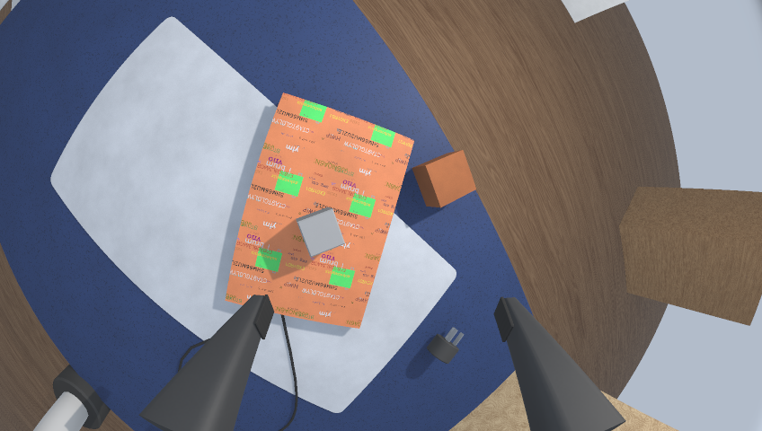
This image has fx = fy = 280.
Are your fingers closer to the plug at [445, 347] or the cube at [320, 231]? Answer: cube
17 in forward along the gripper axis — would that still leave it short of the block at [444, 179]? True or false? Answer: false
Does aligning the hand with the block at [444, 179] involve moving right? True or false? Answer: true
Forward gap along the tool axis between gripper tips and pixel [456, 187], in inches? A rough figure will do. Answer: 7
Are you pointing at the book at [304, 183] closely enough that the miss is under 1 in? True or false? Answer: false
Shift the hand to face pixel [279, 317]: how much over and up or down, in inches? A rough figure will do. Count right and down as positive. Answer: (-4, +6)
